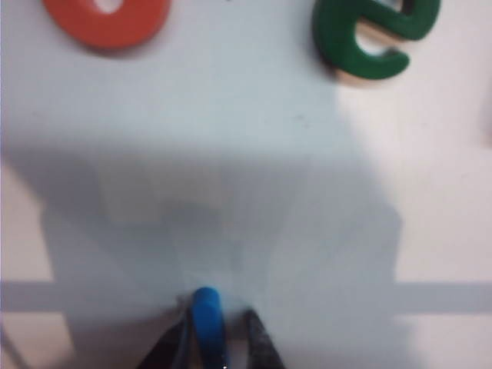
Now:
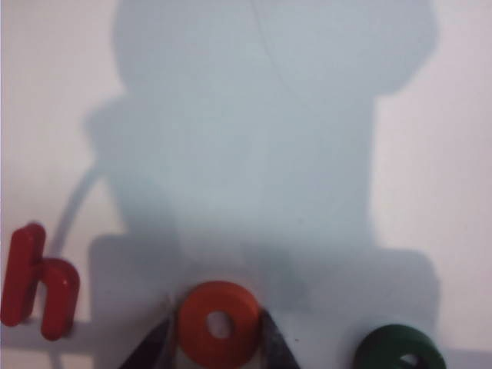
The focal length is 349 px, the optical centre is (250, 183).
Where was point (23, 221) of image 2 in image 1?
out of view
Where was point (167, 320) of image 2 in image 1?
on the gripper
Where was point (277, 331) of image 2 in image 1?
on the gripper
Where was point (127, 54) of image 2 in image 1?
out of view
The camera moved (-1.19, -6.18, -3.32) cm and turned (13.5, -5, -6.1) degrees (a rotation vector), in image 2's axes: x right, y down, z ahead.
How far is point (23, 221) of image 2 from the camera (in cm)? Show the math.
In image 1: out of view, so can't triangulate
Estimated depth ≈ 10.0 cm
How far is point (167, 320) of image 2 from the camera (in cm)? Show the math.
In image 1: it moves with the camera, so can't triangulate
Estimated depth ≈ 8.9 cm
